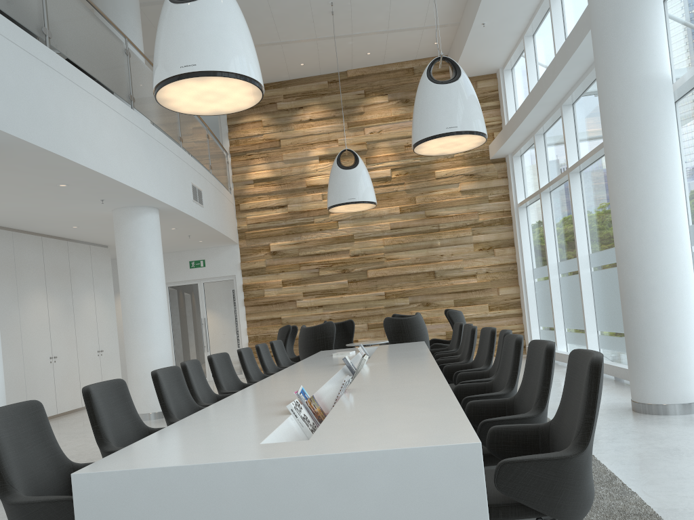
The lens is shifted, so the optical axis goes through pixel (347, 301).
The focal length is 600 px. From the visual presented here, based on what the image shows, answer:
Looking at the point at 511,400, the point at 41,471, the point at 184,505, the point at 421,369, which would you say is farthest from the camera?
the point at 421,369

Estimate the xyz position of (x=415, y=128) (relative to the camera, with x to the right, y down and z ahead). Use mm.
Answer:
(787, -2004, 6944)

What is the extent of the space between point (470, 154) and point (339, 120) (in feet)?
9.96

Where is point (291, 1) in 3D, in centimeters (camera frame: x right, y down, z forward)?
(-95, -518, 1037)

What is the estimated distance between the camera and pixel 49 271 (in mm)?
10196

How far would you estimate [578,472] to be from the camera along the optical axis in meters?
2.27

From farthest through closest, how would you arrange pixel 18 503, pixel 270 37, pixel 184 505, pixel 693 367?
pixel 270 37 → pixel 693 367 → pixel 18 503 → pixel 184 505

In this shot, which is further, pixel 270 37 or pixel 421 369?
pixel 270 37

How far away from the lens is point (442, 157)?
13234mm

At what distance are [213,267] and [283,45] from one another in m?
5.10

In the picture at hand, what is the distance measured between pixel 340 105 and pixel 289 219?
110 inches

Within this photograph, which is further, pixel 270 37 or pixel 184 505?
pixel 270 37

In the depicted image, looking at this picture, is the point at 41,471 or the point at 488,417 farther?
the point at 488,417

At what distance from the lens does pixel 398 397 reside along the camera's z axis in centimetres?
332

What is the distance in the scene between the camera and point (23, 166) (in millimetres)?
6280

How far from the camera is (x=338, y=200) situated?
33.6ft

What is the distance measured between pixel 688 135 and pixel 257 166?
9556mm

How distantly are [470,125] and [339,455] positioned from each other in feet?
17.6

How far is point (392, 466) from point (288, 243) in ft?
38.7

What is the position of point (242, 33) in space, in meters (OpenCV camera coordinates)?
(-0.81, -2.08, 4.67)

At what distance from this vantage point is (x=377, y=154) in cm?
1344

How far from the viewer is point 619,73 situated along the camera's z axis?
5.70 meters

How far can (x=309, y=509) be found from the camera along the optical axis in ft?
6.99
